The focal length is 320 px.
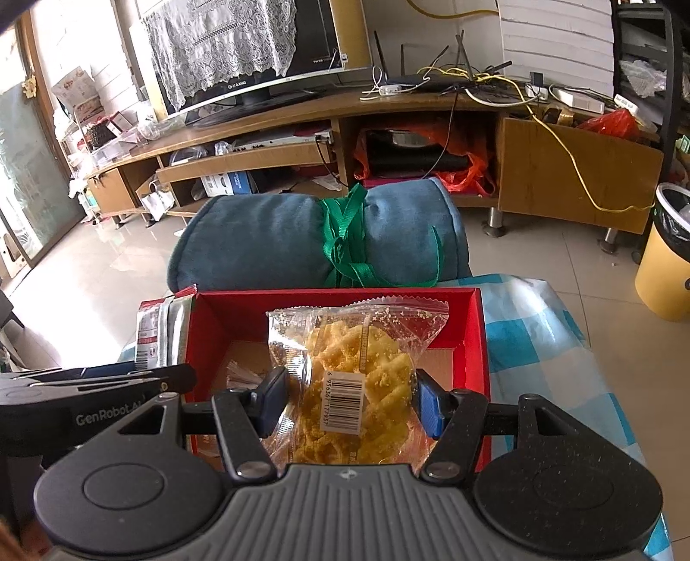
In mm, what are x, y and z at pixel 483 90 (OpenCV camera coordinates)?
(321, -495, 593)

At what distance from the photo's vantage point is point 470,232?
849mm

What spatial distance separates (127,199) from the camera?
1.19 m

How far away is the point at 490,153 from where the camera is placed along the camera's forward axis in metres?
0.72

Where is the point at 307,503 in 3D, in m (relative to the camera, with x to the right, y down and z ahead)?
(-0.007, 0.035, 0.047)

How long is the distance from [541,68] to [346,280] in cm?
93.5

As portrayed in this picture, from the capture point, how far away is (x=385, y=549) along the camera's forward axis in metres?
0.04

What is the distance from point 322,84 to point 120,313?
1.07m

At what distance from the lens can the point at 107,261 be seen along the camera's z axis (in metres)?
1.23

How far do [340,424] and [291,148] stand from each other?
2.487 ft

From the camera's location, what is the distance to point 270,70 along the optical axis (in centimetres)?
77.8

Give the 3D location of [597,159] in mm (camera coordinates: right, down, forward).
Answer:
(541, -306, 488)

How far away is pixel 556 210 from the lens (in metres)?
0.62

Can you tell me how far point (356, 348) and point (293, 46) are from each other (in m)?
0.96

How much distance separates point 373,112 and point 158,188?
0.94m

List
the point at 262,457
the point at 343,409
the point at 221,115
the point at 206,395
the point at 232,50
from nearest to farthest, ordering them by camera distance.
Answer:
the point at 262,457
the point at 343,409
the point at 206,395
the point at 232,50
the point at 221,115

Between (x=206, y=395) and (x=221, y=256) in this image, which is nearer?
(x=206, y=395)

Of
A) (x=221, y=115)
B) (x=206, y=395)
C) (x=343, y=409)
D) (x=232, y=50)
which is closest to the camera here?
(x=343, y=409)

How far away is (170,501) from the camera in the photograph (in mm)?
42

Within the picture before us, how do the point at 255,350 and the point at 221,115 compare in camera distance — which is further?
the point at 221,115

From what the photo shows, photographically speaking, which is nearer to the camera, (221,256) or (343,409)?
(343,409)

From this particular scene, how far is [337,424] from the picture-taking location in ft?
0.38

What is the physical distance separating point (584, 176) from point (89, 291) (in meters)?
1.78
